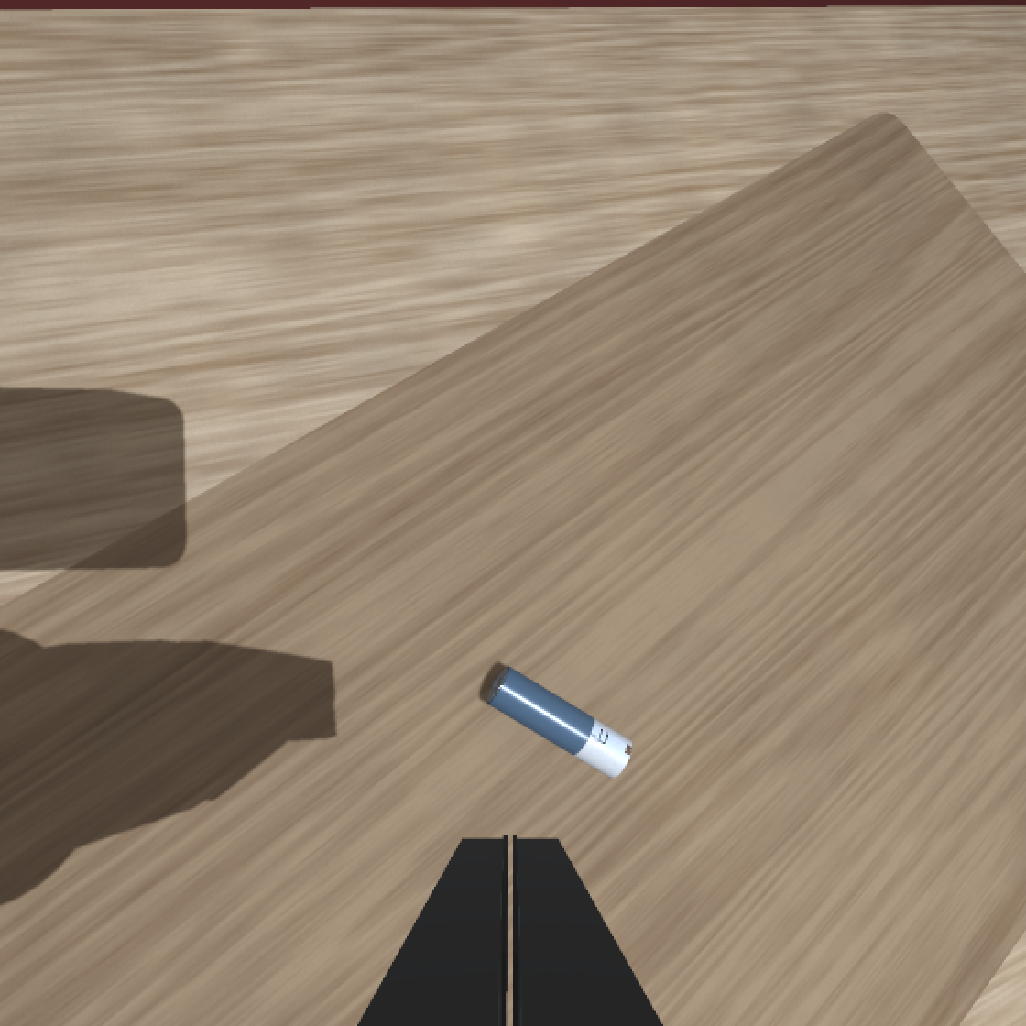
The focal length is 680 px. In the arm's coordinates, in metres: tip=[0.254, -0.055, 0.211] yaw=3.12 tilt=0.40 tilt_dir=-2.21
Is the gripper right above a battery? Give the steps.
Battery: pixel (559, 722)
Going straight down, the gripper lands at: (413, 771)
Gap right in the picture ≈ 0.047 m
Gap up in the picture ≈ 0.015 m
Picture right, in the arm's axes = (cos(yaw), sin(yaw)) = (cos(3.12), sin(3.12)) = (-1.000, 0.022)
Picture up, in the arm's axes = (-sin(yaw), cos(yaw)) = (-0.022, -1.000)
Move = gap right × picture right + gap up × picture up = 0.047 × (-1.000, 0.022) + 0.015 × (-0.022, -1.000) = (-0.047, -0.014) m
Target = tip + move = (0.254, -0.055) + (-0.047, -0.014) = (0.207, -0.069) m
Distance to move = √((-0.047)² + (-0.014)²) = 0.049 m
Lined up (within 0.02 m)? 0.049 ≥ 0.02, so no
